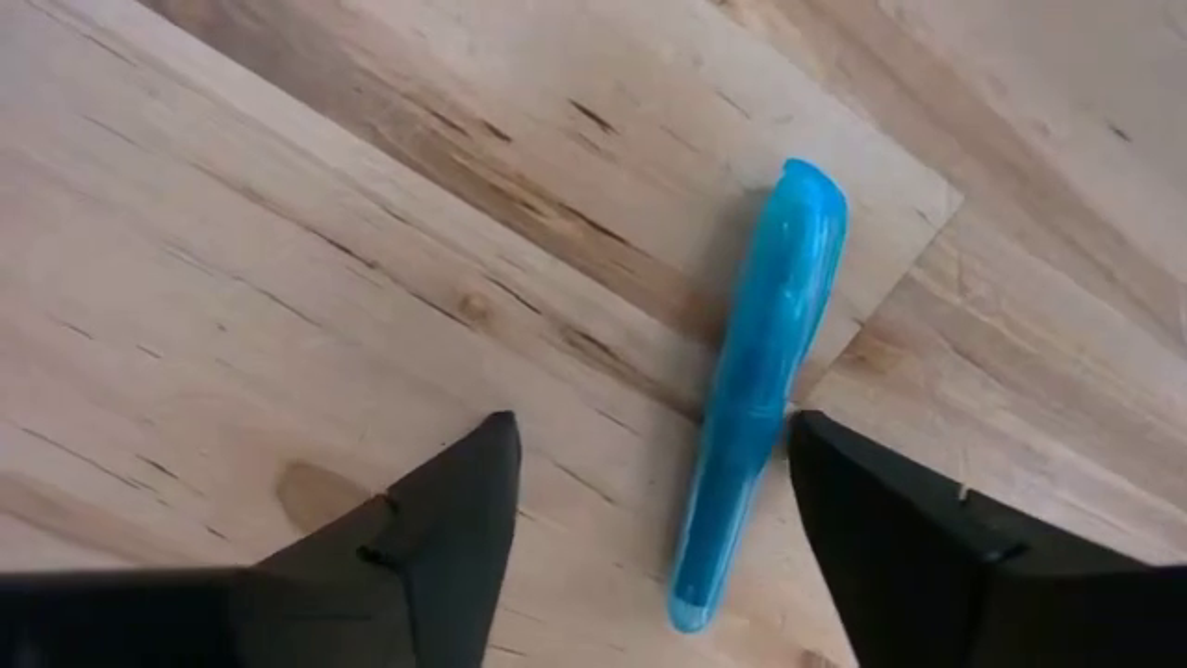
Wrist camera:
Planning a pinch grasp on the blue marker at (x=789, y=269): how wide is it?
The width of the blue marker at (x=789, y=269) is 1.0 centimetres.
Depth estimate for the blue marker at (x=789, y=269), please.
The z-distance from the camera to the blue marker at (x=789, y=269) is 7.3 centimetres.
